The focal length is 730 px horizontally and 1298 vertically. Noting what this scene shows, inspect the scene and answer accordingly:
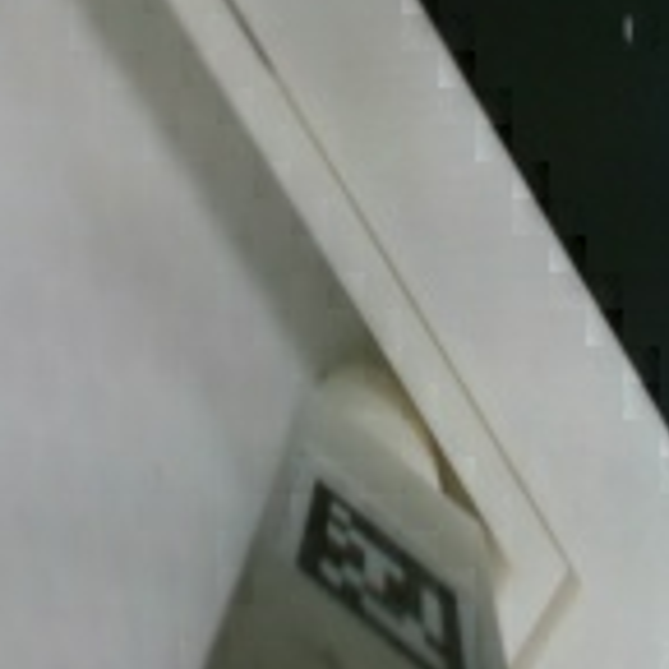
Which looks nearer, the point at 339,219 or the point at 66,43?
the point at 339,219

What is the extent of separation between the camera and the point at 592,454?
0.123 meters

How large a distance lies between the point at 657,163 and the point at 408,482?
0.069 m

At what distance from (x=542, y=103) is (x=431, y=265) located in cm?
3.9

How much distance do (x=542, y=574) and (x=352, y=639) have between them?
6.4 cm

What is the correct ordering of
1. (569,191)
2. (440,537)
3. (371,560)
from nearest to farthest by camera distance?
(371,560), (440,537), (569,191)

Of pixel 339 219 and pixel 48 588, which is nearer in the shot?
pixel 339 219

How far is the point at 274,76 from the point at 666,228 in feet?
0.267

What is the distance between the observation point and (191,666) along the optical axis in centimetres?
15.6

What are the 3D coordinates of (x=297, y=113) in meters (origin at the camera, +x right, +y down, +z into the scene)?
(-0.006, -0.020, 0.120)

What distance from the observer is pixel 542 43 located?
144mm

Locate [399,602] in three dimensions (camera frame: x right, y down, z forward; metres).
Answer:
(0.008, 0.018, 0.085)

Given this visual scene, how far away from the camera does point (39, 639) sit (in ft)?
0.516

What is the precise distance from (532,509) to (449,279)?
0.027m

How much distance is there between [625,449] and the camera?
4.84 inches

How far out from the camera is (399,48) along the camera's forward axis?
0.118 m

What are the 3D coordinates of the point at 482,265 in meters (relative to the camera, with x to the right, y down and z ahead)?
(0.024, -0.006, 0.121)

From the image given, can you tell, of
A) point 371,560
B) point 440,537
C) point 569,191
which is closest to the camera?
point 371,560

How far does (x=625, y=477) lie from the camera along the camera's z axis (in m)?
0.123

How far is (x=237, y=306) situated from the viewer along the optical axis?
149 millimetres

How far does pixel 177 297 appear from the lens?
15.0 cm

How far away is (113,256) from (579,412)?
9.2 centimetres

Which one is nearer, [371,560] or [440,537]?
[371,560]
